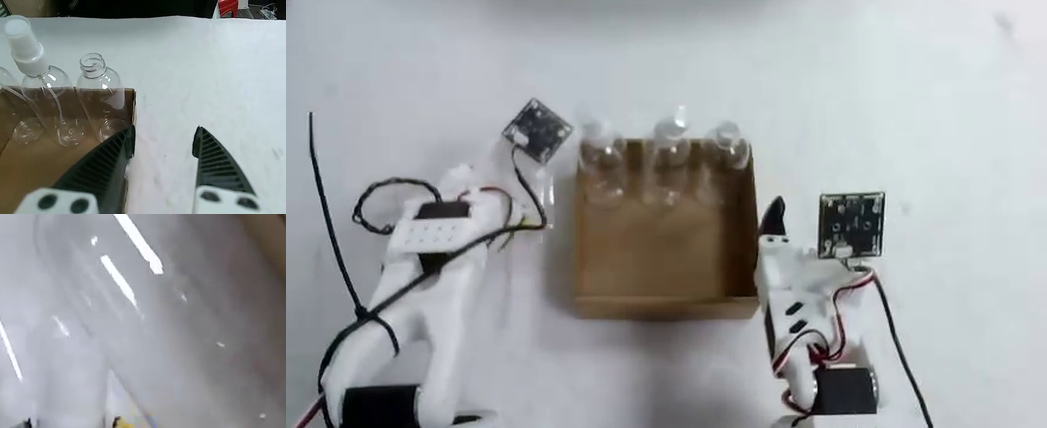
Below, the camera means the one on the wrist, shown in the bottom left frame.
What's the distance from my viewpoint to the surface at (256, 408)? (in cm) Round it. ~14 cm.
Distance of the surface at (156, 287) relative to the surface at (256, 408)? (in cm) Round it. ~5 cm.
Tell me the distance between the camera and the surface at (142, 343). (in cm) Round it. ~14 cm.
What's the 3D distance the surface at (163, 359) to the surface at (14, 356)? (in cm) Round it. ~5 cm.
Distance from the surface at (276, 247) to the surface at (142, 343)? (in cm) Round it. ~5 cm.
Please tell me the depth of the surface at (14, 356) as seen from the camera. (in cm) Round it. ~14 cm.
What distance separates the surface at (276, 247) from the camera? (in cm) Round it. ~13 cm.
